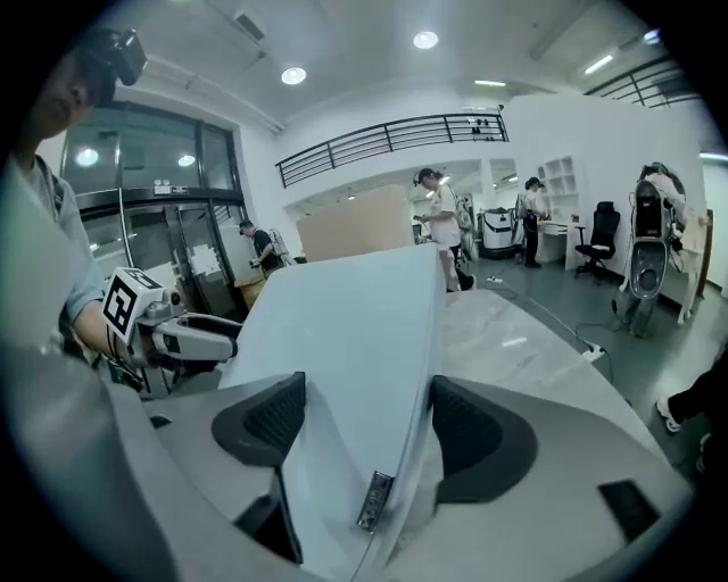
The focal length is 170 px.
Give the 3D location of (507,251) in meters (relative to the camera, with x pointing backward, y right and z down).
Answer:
(-2.908, 2.883, -0.862)

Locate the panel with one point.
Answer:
(354, 342)

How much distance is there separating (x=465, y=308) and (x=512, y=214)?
3962mm

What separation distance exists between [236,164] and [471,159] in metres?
5.363

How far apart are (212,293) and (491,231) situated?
17.430 ft

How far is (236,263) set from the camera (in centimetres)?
290.1

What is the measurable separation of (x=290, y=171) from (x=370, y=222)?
5.229m

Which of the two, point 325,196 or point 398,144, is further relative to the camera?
point 325,196

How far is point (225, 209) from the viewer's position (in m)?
2.782

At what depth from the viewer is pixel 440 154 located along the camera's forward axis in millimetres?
3064

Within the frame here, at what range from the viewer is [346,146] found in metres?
3.427

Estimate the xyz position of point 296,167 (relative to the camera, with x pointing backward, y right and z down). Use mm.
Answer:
(-3807, -1921, -3389)

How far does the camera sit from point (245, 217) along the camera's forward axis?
10.578 feet

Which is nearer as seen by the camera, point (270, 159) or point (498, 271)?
point (498, 271)

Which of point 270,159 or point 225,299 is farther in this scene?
point 270,159

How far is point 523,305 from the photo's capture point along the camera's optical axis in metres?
1.451

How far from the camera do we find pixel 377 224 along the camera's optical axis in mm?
285

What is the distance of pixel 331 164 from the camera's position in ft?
11.974
